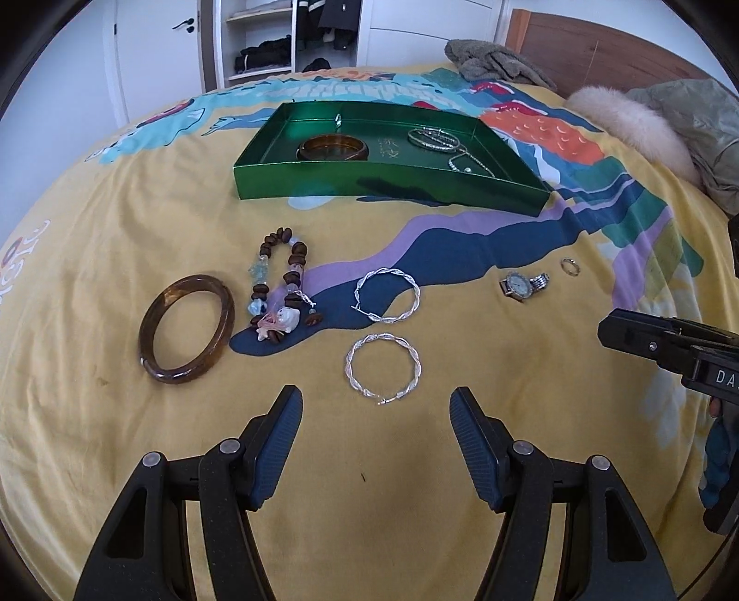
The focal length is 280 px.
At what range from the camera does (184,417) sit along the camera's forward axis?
0.122m

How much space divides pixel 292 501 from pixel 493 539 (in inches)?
3.93

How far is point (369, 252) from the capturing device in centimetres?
19.2

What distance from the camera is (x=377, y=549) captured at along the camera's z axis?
9.7cm

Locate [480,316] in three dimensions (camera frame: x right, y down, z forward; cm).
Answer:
(6.6, 0.1, 17.2)

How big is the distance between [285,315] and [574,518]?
16.1 cm

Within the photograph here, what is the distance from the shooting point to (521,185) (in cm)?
22.6

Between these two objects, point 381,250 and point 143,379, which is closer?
point 143,379

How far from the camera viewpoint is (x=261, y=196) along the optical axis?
0.221 m

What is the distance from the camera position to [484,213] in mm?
238

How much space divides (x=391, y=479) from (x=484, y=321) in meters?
0.109

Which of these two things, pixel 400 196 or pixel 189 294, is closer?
pixel 189 294

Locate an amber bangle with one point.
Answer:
(186, 328)

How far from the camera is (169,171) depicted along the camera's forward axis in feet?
0.823

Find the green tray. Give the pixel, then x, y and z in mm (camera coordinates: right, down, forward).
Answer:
(388,187), at (11, -110, 228)

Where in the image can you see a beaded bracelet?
[281,291]

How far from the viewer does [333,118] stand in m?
0.341

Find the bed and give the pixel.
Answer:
[93, 230]

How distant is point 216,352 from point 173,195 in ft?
0.667

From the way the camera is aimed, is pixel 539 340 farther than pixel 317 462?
Yes

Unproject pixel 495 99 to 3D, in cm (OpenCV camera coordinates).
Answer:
(29.5, -53.1, 50.7)
